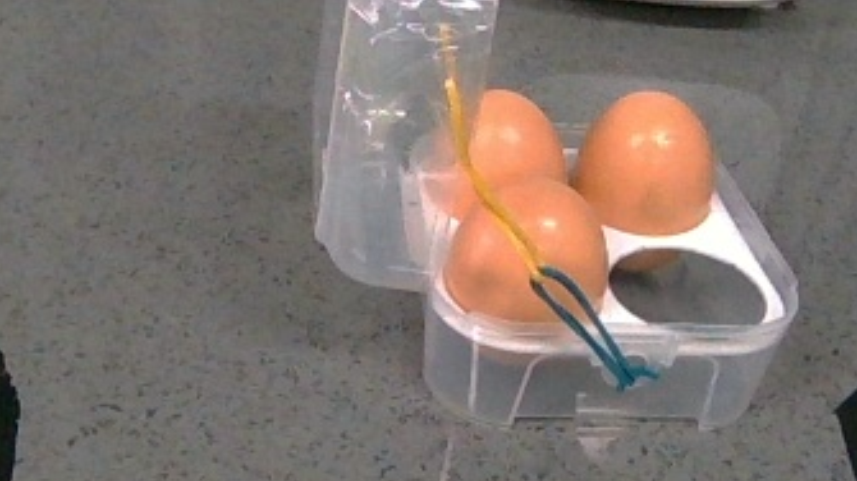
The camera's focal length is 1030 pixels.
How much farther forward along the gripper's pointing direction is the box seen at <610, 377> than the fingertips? About 5.0 inches.
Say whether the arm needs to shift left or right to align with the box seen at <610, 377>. Right.
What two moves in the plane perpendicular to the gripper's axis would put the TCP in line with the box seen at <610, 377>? Right: 2.4 inches, then down: 4.2 inches.
